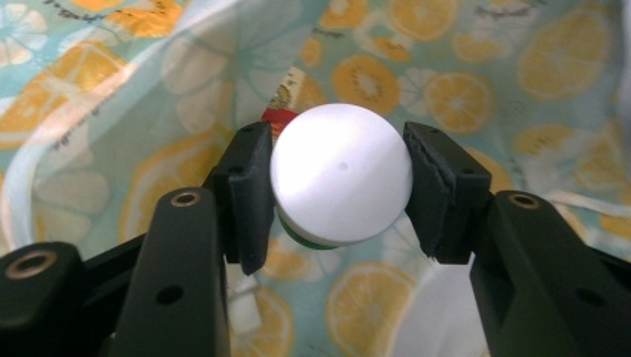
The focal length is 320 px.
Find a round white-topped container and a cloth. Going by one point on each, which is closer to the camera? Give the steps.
Round white-topped container: pixel (340, 167), depth ≈ 8.4 cm
Cloth: pixel (436, 78), depth ≈ 23.1 cm
Depths: 8.4 < 23.1
Answer: round white-topped container
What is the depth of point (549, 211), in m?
0.068
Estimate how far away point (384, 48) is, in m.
0.234
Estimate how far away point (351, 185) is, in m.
0.083
